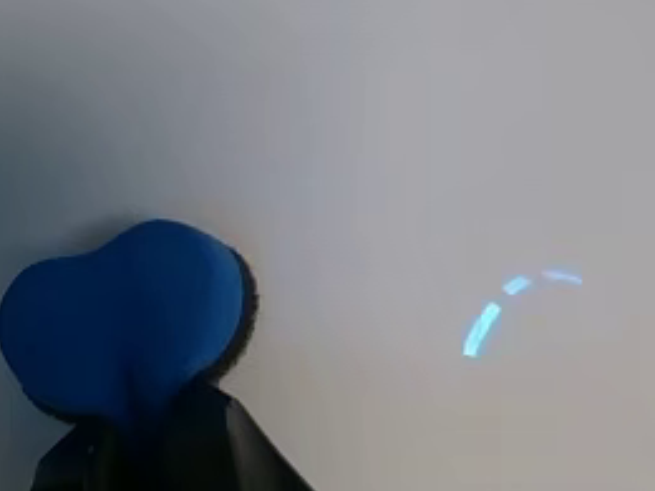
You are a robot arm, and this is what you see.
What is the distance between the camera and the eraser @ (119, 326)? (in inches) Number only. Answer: 5.1
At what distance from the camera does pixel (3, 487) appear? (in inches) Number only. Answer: 6.3
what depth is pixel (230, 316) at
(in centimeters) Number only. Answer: 12.9
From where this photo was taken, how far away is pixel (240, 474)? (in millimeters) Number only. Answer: 97
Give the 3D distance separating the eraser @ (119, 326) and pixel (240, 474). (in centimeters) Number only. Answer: 3.9
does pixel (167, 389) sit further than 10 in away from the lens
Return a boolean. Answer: False
